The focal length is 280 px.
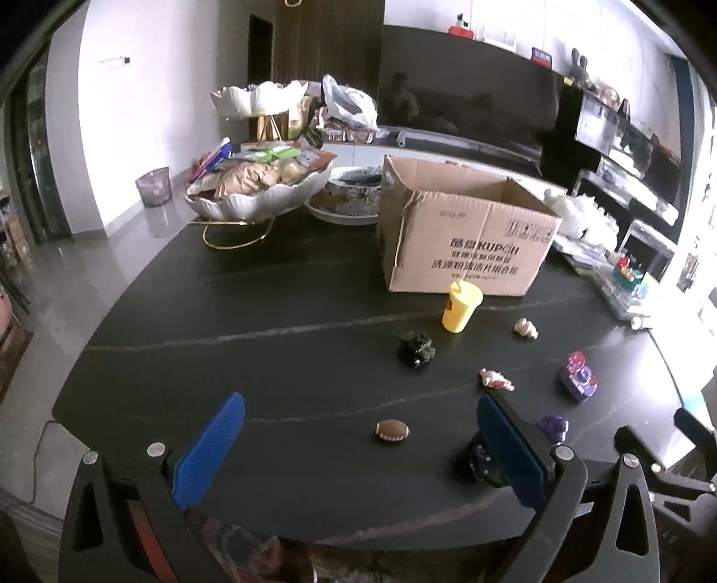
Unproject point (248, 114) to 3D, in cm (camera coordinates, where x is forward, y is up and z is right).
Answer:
(37.8, 35.8, -20.1)

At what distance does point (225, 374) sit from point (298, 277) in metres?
0.178

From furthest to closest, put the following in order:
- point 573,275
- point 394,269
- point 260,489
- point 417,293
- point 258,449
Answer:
1. point 573,275
2. point 417,293
3. point 394,269
4. point 258,449
5. point 260,489

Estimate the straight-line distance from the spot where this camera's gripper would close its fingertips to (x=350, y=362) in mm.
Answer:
165

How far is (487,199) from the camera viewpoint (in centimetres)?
40.4

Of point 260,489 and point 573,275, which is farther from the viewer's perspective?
point 573,275

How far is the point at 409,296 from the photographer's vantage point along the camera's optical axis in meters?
0.376

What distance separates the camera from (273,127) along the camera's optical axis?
123.4cm

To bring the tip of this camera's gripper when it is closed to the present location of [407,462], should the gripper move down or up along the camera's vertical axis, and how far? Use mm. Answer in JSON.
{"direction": "down", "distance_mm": 100}

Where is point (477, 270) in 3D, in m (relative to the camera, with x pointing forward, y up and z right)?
(0.349, 0.057, 0.161)

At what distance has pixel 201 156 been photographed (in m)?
2.222

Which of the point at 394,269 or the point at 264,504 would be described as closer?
the point at 264,504

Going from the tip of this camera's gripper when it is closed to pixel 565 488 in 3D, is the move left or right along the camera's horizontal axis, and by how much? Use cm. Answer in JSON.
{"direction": "right", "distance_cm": 5.6}

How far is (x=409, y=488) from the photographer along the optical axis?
202mm

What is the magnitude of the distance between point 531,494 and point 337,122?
5.520 feet

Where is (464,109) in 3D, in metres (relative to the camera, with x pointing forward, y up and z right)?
(1.254, 1.226, 0.637)

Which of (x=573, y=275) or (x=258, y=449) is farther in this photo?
(x=573, y=275)

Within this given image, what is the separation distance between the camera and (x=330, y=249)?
444 millimetres

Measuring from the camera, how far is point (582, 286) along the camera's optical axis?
440 mm

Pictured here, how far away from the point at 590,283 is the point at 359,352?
544 mm

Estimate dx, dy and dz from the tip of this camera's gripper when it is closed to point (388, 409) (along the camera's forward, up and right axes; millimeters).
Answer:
(127, -61, 29)

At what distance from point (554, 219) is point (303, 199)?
1.229ft

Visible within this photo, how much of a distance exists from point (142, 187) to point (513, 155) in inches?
105.87

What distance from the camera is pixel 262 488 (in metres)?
0.193

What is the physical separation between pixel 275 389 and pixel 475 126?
71.21 inches

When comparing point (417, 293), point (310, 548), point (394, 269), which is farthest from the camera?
point (417, 293)

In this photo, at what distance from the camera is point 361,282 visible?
39.1 centimetres
